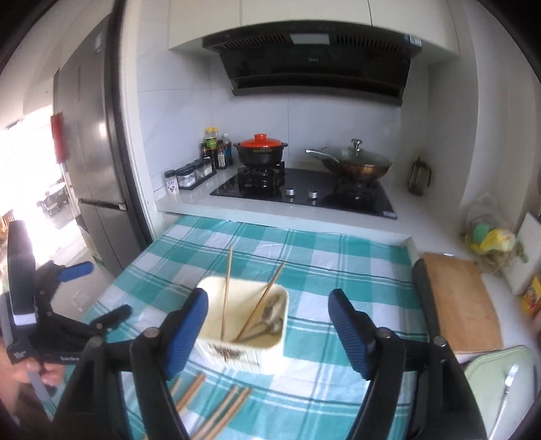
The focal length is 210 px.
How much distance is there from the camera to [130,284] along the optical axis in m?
0.497

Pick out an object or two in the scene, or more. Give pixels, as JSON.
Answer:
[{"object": "cream holder", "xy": [245, 345]}, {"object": "pale green board", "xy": [487, 369]}]

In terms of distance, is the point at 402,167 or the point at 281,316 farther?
the point at 402,167

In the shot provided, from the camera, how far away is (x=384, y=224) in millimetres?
623

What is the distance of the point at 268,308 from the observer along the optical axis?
357 millimetres

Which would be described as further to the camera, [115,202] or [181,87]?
[115,202]

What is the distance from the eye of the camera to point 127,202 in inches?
32.02

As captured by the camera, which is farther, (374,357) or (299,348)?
(299,348)

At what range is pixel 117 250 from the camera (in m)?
1.141

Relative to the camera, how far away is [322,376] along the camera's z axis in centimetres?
30.7

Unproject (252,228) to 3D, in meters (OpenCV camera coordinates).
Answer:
(-0.052, -0.018, 0.716)

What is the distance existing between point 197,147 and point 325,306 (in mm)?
1033

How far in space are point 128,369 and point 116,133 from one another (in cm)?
90.8

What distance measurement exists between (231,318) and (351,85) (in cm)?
105.2

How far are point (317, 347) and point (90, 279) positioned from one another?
211.2 centimetres

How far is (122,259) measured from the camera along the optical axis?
3.833 feet

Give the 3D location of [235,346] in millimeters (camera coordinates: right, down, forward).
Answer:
(-44, 156, 257)

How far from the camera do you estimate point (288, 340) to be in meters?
0.380
